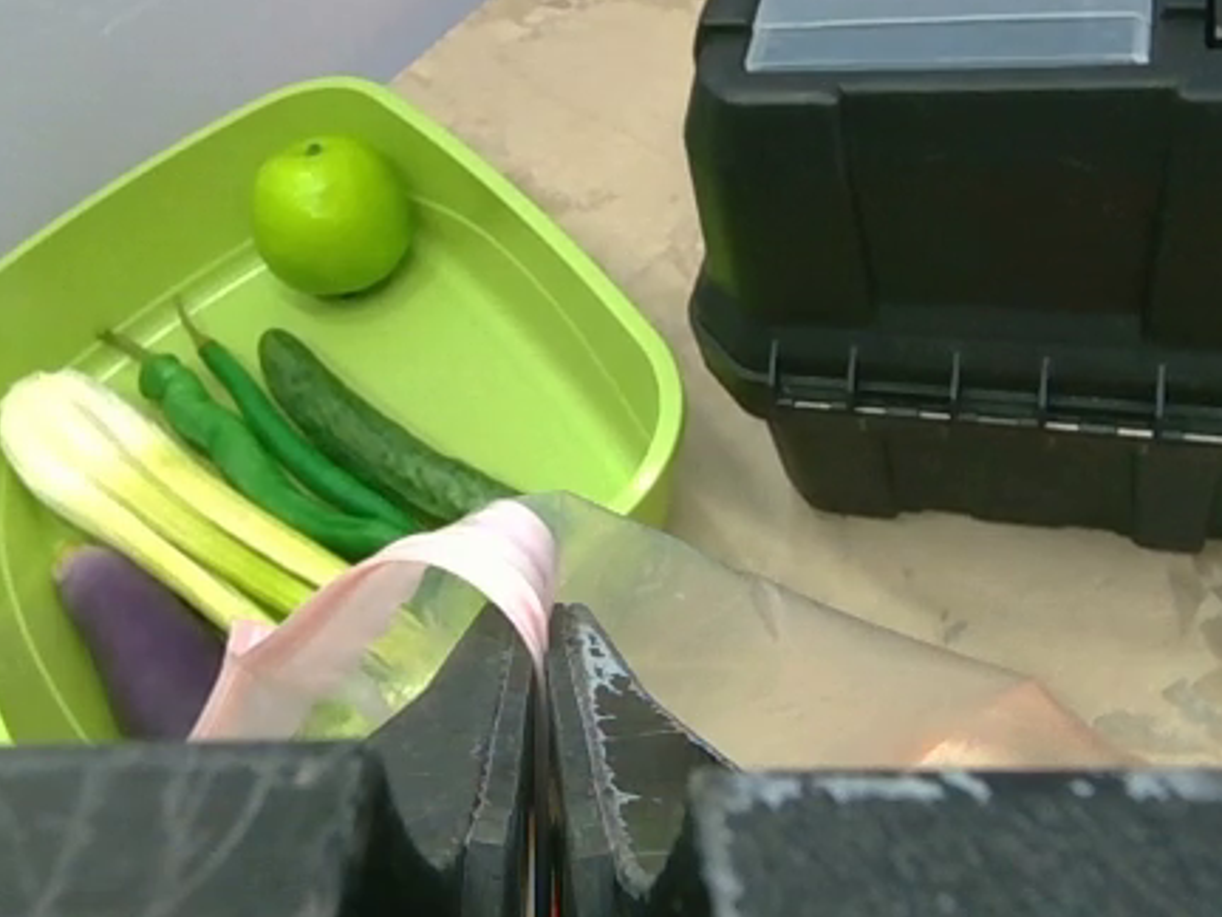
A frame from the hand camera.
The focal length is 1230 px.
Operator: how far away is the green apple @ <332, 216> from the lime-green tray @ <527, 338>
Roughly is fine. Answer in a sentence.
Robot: I'd say 11 centimeters.
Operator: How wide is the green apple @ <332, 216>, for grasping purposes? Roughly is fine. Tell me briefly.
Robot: Somewhere near 8 centimeters.
